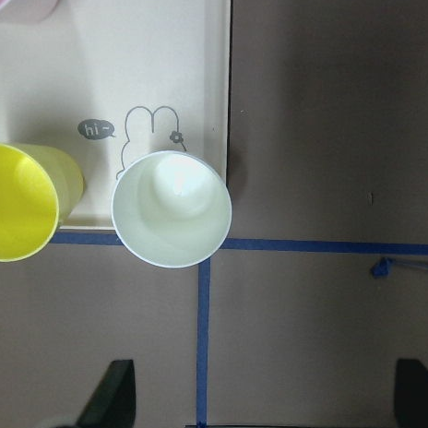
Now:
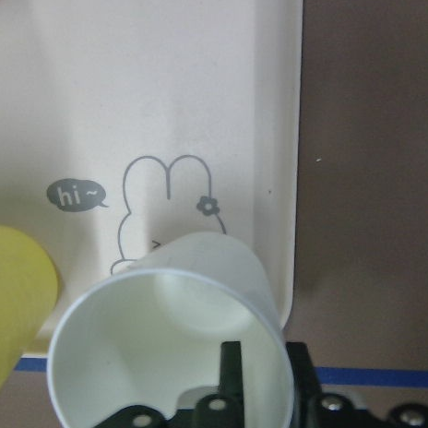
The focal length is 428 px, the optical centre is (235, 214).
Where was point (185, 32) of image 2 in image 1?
[164, 33]
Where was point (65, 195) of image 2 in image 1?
[89, 129]
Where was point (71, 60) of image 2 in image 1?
[95, 47]
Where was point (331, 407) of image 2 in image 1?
on the gripper
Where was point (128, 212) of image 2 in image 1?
[128, 140]
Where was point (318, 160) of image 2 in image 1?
[241, 111]
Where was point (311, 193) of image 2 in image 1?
[237, 131]
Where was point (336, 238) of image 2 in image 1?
[252, 159]
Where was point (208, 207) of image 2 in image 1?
[177, 137]
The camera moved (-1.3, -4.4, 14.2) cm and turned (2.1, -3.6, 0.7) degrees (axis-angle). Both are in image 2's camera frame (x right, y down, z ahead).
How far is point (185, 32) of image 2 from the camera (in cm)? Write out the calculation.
Same point in image 1: (164, 33)
Lens distortion: small
Without the rotation = (164, 33) rotated by (-2.1, 3.6, -0.7) degrees = (190, 53)
Disparity in y = 53 - 32 = 21 px
Pixels from centre = 53 - 214 = -161 px
Depth = (focal length * move down - pixels from centre * move ahead) / disparity = (428 * (-4.4) - (-161) * 14.2) / 21 = (-1883.2 - (-2286.2)) / 21 = 403 / 21 = 19.2 cm
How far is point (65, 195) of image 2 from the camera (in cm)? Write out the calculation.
Same point in image 1: (89, 129)
Lens distortion: small
Without the rotation = (89, 129) rotated by (-2.1, 3.6, -0.7) degrees = (118, 148)
Disparity in x = 118 - 65 = 53 px
Pixels from centre = 118 - 235 = -117 px
Depth = (focal length * move right - pixels from centre * move ahead) / disparity = (428 * (-1.3) - (-117) * 14.2) / 53 = (-556.4 - (-1661.4)) / 53 = 1105 / 53 = 20.8 cm
